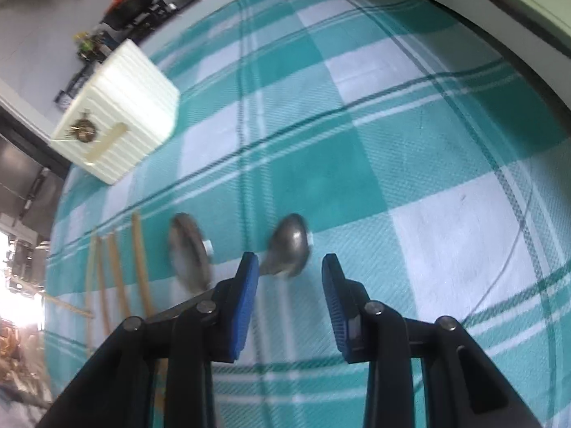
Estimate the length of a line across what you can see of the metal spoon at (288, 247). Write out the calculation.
True span ≈ 2.7 cm
Opposite edges: (269, 240), (310, 255)
Span in the image = sqrt((310 - 269)^2 + (255 - 240)^2) = 44 px
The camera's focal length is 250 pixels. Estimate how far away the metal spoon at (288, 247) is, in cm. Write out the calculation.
Distance = focal length * true span / span in the image = 250 * 2.7 / 44 = 15.3 cm
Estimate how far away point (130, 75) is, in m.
0.231
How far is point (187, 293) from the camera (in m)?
0.178
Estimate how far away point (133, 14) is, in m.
0.604
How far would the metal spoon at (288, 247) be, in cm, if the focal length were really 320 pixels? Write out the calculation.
Distance = focal length * true span / span in the image = 320 * 2.7 / 44 = 19.6 cm
